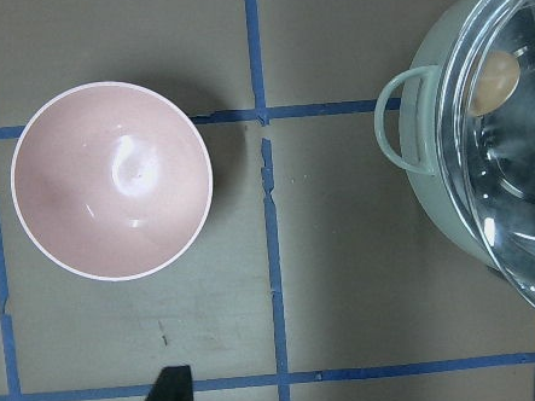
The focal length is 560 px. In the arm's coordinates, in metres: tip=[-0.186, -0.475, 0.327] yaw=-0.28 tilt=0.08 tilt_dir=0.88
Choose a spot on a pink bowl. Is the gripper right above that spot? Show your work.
Pink bowl: at (112, 178)
Where the gripper would land: (321, 227)
Gap right in the image ~ -0.176 m
Gap up in the image ~ 0.048 m
Image right, in the arm's axes = (cos(yaw), sin(yaw)) = (cos(-0.28), sin(-0.28)) = (0.961, -0.276)
Image up, in the arm's axes = (-sin(yaw), cos(yaw)) = (0.276, 0.961)
Move = gap right * image right + gap up * image up = -0.176 * (0.961, -0.276) + 0.048 * (0.276, 0.961) = (-0.156, 0.095) m
New position = tip + move = (-0.186, -0.475) + (-0.156, 0.095) = (-0.342, -0.380) m
Distance to move = sqrt((-0.156)**2 + 0.095**2) = 0.183 m
Lined up (within 0.02 m)? 0.183 >= 0.02, so no
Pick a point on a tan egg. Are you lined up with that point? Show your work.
Tan egg: at (499, 77)
Where the gripper would land: (321, 227)
Gap right in the image ~ 0.131 m
Gap up in the image ~ 0.118 m
Image right, in the arm's axes = (cos(yaw), sin(yaw)) = (cos(-0.28), sin(-0.28)) = (0.961, -0.276)
Image up, in the arm's axes = (-sin(yaw), cos(yaw)) = (0.276, 0.961)
Move = gap right * image right + gap up * image up = 0.131 * (0.961, -0.276) + 0.118 * (0.276, 0.961) = (0.158, 0.077) m
New position = tip + move = (-0.186, -0.475) + (0.158, 0.077) = (-0.028, -0.398) m
Distance to move = sqrt(0.158**2 + 0.077**2) = 0.176 m
Lined up (within 0.02 m)? 0.176 >= 0.02, so no
